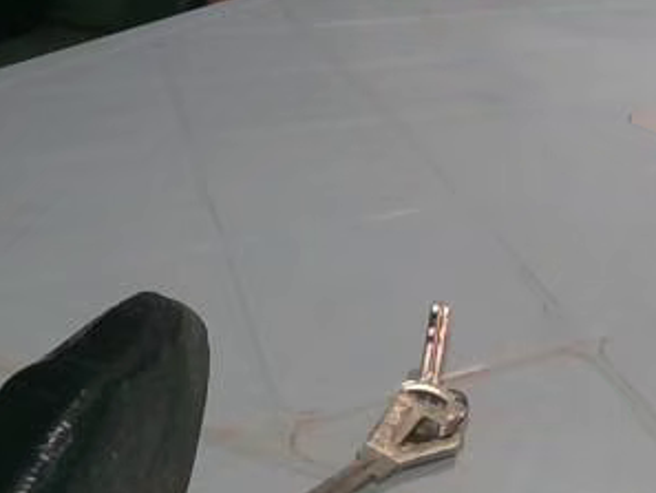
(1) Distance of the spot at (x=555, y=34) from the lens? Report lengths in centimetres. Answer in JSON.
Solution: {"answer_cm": 66.5}
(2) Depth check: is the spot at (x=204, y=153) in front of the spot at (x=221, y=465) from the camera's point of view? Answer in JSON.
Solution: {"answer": false}
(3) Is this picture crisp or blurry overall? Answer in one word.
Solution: Blurry
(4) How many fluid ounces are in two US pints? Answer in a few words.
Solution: 32 US fluid ounces
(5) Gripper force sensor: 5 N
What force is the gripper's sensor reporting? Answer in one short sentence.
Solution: The gripper force sensor reads 5 N.
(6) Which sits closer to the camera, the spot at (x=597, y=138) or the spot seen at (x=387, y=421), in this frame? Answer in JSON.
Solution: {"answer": "spot seen at (x=387, y=421)"}
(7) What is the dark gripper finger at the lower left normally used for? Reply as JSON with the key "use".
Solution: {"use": "gripping objects"}
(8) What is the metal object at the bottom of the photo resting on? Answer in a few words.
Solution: A flat grey surface
